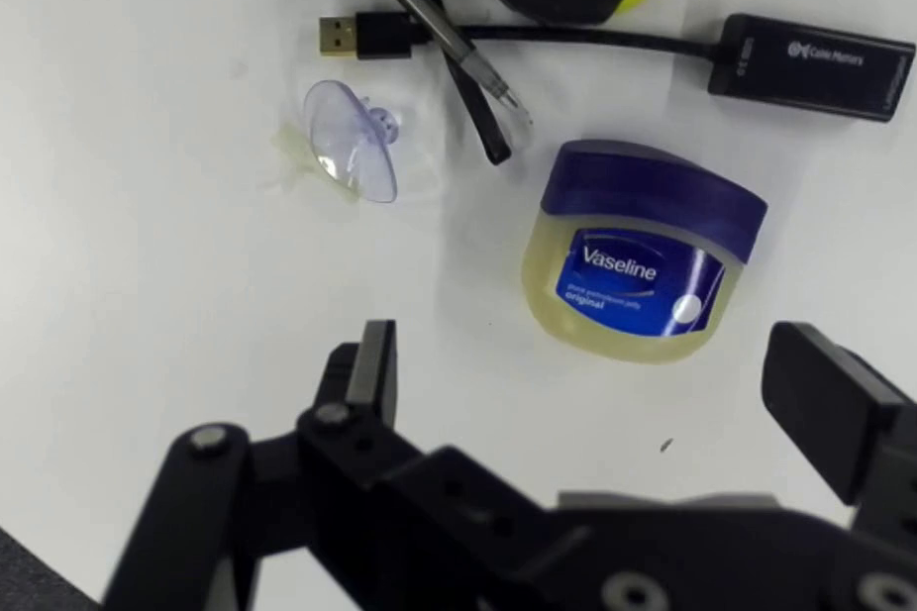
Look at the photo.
To check whether a tray fits between them, you run a ruler from the black USB adapter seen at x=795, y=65 toward the Vaseline jar. Which way in the picture does it point, left or right?
Answer:
Left
If a bug swapped left and right in a detector, which object would it wrongly call the right one, the black USB adapter or the Vaseline jar?
Answer:
The Vaseline jar
Trimming the image upward from its lower edge, which of the Vaseline jar or the black USB adapter is the first to be trimmed off?
Answer:
The Vaseline jar
